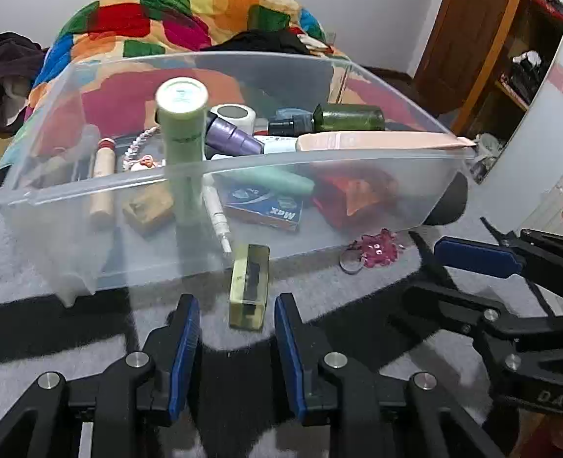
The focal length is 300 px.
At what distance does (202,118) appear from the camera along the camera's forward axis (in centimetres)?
8.5

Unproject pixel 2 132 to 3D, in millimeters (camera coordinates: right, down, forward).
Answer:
(-752, -271, 523)

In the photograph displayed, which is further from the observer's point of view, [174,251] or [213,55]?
[213,55]

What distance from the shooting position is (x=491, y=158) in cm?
120.1

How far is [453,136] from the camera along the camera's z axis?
0.554 ft

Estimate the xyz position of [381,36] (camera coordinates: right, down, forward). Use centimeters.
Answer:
(79.7, -141.5, 183.2)

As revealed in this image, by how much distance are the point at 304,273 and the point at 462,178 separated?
24.1 cm

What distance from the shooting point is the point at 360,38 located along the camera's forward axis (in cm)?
181.1

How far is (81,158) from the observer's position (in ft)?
0.582

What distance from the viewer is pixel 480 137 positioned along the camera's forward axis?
1.301 m

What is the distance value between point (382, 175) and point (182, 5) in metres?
0.787

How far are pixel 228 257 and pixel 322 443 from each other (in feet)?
0.339

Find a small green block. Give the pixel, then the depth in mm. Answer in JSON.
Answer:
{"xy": [249, 286], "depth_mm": 131}

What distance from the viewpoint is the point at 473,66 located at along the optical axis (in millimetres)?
1538

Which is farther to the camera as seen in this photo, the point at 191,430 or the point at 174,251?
the point at 174,251

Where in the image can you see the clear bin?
[150, 249]

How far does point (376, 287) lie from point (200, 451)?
5.11 inches

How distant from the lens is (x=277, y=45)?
65.2cm

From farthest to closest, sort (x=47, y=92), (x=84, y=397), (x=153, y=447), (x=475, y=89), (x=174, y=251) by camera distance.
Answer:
(x=475, y=89) > (x=47, y=92) > (x=174, y=251) > (x=153, y=447) > (x=84, y=397)
